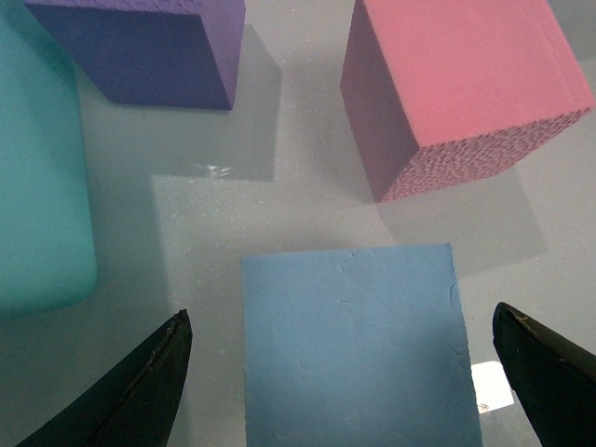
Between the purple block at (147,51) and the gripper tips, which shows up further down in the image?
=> the gripper tips
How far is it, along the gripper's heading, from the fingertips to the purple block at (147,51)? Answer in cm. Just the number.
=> 7.6
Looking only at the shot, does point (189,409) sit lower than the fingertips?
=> yes
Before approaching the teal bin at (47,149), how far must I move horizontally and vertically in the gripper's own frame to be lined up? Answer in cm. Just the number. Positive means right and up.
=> [-10.2, 2.7]
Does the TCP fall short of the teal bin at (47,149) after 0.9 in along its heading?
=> yes
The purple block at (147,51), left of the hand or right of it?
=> left
